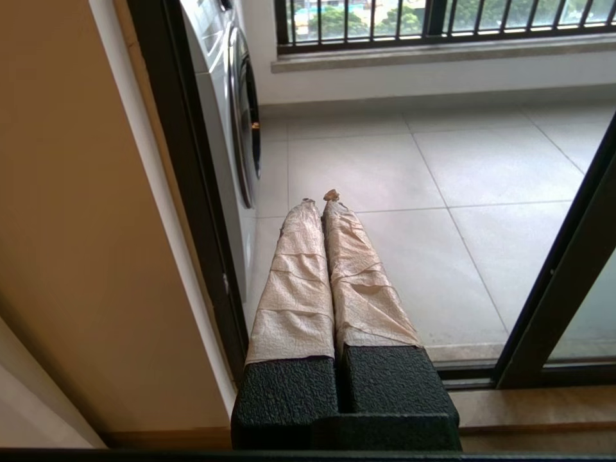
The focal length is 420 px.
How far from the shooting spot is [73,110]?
0.432 m

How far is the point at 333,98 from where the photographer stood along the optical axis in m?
2.429

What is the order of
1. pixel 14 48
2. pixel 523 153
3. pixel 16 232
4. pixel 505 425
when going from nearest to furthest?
pixel 14 48, pixel 16 232, pixel 505 425, pixel 523 153

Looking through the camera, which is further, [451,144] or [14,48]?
[451,144]

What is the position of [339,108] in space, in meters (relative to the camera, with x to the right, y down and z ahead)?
(0.180, -0.713, 2.449)

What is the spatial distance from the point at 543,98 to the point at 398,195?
1282 millimetres

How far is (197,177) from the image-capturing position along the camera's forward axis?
23.50 inches

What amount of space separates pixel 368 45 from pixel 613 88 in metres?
1.383

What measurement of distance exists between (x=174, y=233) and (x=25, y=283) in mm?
261

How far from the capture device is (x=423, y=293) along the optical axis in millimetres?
1342

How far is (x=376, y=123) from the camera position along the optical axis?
2258 mm

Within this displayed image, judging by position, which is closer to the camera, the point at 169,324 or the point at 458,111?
the point at 169,324

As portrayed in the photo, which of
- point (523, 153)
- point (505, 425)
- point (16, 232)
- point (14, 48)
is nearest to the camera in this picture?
point (14, 48)

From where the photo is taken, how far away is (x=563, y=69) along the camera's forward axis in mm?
2355

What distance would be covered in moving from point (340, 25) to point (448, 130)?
86.0 cm

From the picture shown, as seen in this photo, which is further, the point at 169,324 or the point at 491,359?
the point at 491,359

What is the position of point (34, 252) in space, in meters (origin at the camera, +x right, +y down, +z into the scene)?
(-0.397, 0.031, 0.578)

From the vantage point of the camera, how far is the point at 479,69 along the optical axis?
7.655 feet

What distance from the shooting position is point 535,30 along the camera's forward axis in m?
2.387

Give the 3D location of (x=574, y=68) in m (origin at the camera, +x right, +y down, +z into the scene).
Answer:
(1.449, -0.887, 2.351)

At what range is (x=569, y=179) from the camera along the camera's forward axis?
1831 mm

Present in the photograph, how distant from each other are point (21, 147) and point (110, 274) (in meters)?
0.218

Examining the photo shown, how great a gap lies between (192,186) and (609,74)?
2660 mm
